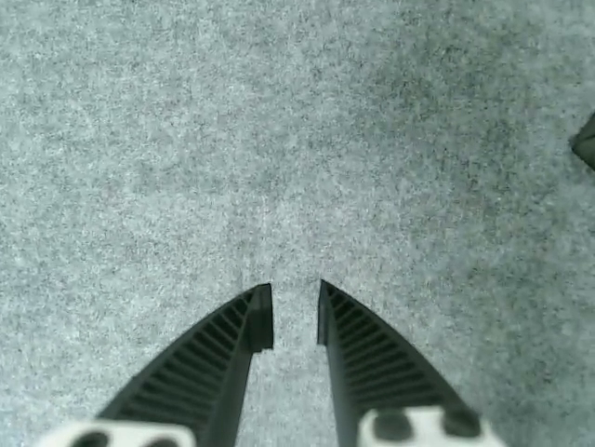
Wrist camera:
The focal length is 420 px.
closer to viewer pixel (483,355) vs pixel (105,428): Pixel (105,428)
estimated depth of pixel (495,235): 23.7cm
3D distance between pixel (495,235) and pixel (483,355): 7.2cm
